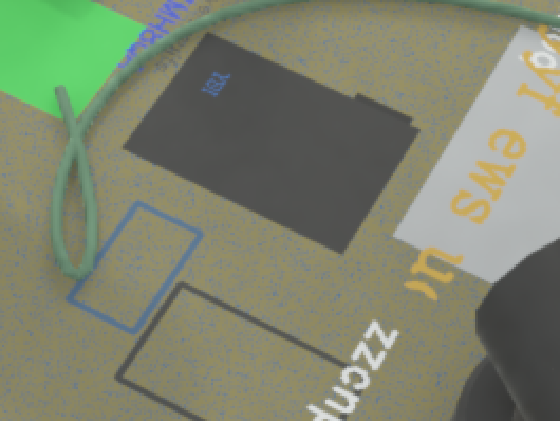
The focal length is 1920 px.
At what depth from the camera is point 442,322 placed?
1.033 metres

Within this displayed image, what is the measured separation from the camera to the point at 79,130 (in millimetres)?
1070

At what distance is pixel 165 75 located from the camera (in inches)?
43.75

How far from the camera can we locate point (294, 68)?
112.7 centimetres

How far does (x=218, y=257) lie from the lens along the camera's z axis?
3.409 ft
